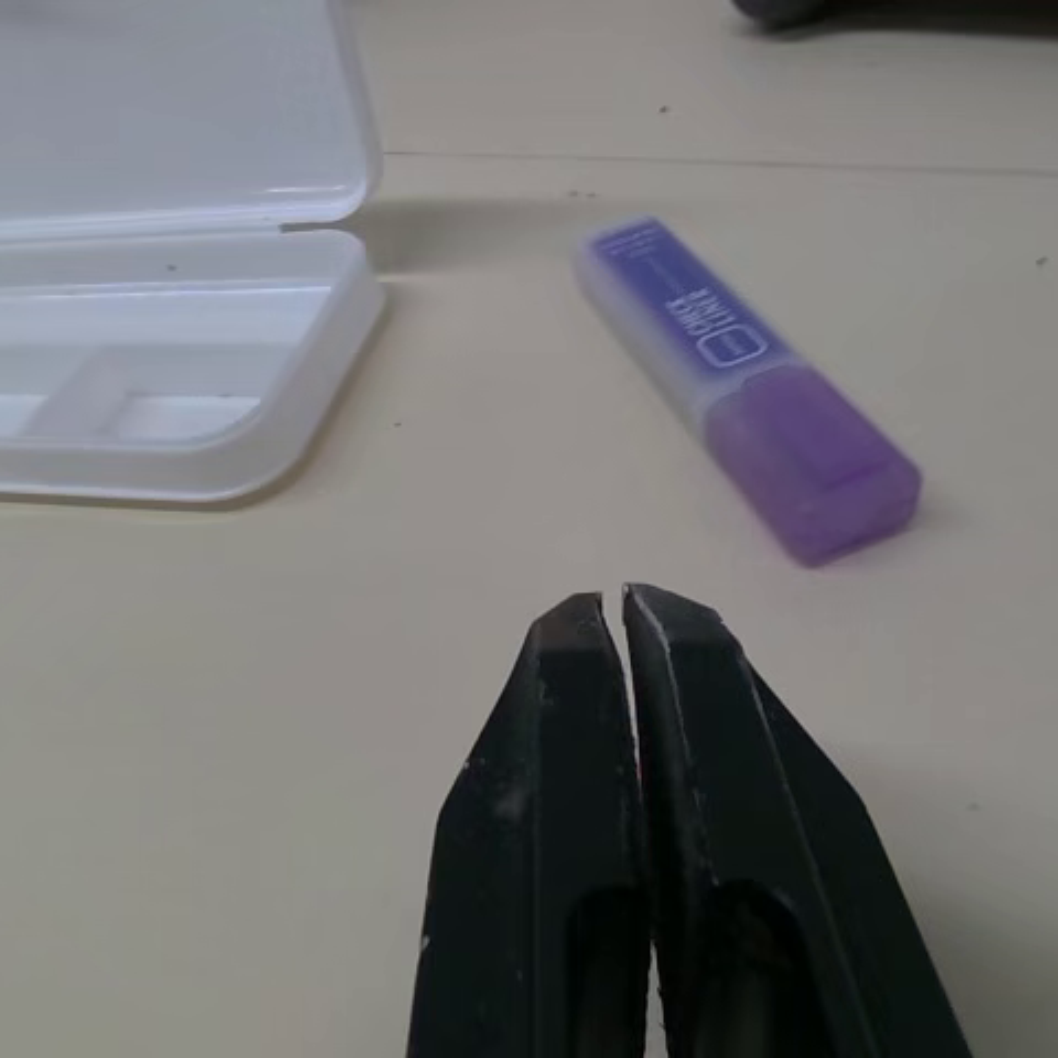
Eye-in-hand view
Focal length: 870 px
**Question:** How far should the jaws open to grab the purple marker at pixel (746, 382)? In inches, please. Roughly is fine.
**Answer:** 1

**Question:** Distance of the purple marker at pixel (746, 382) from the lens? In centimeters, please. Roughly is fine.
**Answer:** 17

